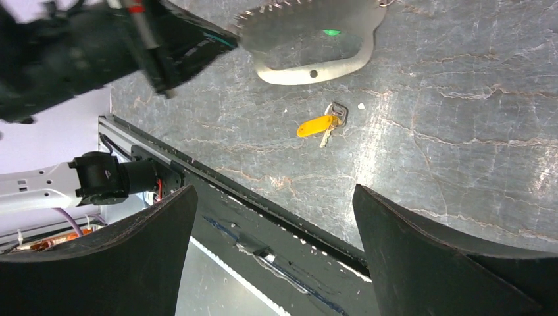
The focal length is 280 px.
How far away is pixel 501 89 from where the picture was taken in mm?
219

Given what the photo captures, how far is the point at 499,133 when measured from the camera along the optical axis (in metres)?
0.22

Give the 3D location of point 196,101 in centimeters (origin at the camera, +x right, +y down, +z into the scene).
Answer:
(-13.5, -9.5, 46.9)

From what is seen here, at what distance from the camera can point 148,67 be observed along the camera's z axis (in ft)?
0.75

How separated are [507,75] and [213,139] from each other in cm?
36.6

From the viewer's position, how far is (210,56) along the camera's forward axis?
0.28m

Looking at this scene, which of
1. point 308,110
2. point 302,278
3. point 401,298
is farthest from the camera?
point 302,278

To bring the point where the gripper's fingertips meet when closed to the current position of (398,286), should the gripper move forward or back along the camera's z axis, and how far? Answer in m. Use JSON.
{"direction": "back", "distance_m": 0.054}

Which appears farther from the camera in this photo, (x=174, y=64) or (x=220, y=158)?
(x=220, y=158)

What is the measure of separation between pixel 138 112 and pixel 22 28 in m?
0.44

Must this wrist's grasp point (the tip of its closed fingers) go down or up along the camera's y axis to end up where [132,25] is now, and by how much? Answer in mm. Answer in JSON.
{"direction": "up", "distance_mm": 114}

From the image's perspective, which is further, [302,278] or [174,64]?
[302,278]

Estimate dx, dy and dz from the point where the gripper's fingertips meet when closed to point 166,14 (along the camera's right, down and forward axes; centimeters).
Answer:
(-8.6, -13.2, 7.4)

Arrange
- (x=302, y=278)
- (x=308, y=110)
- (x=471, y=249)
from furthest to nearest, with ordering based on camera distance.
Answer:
(x=302, y=278), (x=308, y=110), (x=471, y=249)

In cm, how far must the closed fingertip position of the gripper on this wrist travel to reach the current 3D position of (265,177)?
24.1

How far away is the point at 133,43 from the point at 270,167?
0.22 m

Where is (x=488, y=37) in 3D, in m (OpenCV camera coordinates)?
(0.166, -0.095, 0.221)

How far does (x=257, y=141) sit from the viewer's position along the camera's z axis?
15.43 inches

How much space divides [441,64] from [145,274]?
0.27 meters

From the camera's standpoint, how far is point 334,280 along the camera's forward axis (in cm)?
33.5

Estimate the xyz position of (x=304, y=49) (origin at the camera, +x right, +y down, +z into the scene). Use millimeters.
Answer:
(31, -127, 328)

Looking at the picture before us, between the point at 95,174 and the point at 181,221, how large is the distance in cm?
42.2

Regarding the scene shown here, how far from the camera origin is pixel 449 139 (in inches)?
9.66

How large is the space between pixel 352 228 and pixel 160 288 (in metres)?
0.25

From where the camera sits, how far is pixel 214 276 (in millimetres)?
487

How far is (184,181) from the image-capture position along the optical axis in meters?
0.51

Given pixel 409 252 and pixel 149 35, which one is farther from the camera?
pixel 149 35
